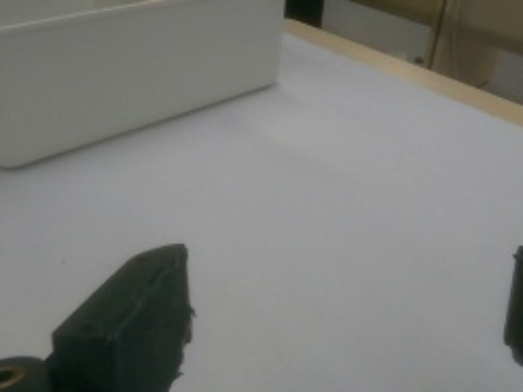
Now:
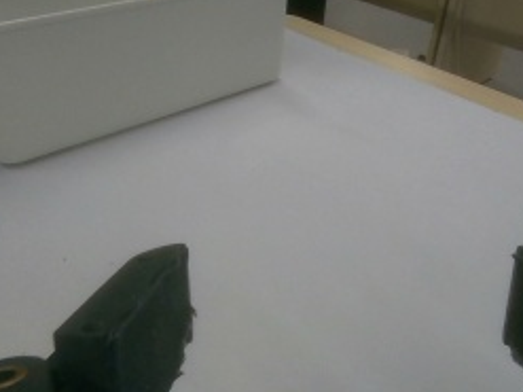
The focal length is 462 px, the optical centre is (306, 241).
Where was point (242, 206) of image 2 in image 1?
[240, 209]
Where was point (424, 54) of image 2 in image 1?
[421, 57]
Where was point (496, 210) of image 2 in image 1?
[493, 213]
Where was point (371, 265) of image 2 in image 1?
[369, 268]
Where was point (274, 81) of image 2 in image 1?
[271, 85]
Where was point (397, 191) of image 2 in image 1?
[394, 194]
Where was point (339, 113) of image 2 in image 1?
[337, 116]
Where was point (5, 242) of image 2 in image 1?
[3, 244]
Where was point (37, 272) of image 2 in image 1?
[35, 274]
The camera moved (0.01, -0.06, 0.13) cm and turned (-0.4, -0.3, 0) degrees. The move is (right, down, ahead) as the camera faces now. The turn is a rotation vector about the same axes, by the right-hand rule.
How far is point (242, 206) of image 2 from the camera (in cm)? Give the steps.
In image 1: (240, 209)
Lens distortion: small
With the camera's turn undone = (240, 209) rotated by (0.4, 0.3, 0) degrees = (242, 206)
Disparity in x = 242 − 242 = 0 px, too small to triangulate
Estimated depth ≈ 30.3 cm
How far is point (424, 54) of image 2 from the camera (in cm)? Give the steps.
In image 1: (421, 57)
Lens distortion: small
With the camera's turn undone = (421, 57) rotated by (0.4, 0.3, 0) degrees = (424, 53)
Disparity in y = 53 − 54 = -1 px, too small to triangulate
Estimated depth ≈ 178.0 cm
